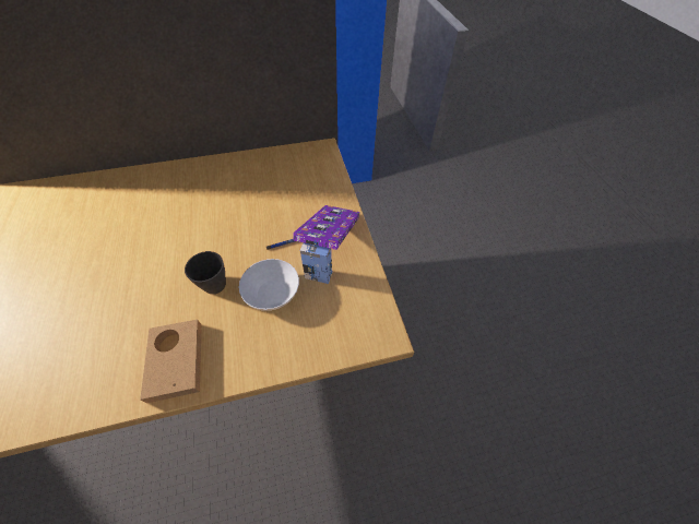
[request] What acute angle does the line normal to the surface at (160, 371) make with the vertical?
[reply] 0 deg
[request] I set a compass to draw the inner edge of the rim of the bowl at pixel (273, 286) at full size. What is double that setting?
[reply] 127 millimetres
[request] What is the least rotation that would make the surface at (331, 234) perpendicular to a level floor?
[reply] 60 deg
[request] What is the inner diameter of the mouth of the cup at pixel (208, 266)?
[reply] 76 millimetres
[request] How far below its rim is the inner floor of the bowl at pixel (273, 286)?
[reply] 41 millimetres
